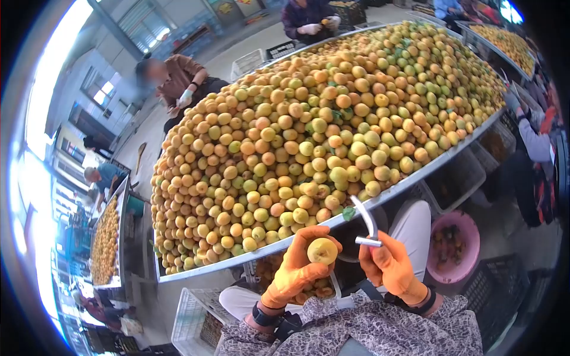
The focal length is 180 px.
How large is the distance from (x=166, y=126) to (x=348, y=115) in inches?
51.92

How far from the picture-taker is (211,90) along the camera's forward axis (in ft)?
3.965

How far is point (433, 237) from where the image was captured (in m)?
0.654

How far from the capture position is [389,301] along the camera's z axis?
263mm

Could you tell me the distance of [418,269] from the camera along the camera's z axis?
345 millimetres

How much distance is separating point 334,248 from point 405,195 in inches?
30.05

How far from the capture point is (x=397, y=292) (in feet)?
0.610

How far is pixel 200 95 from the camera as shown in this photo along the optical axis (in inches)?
47.70

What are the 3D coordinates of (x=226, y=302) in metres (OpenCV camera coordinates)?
(-0.214, 0.408, 0.465)

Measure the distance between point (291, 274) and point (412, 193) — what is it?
78.9 cm

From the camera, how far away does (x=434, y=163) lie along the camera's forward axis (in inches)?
16.48

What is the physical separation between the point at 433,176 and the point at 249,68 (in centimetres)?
192.8

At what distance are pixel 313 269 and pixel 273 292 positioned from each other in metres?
0.092

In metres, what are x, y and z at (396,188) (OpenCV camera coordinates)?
(0.286, 0.031, 0.442)

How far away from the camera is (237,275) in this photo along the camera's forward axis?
877mm

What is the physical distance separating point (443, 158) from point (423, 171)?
96 millimetres

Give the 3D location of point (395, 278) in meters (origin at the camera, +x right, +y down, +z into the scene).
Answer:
(0.139, 0.135, 0.187)

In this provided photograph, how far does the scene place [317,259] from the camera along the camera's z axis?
23.9 cm
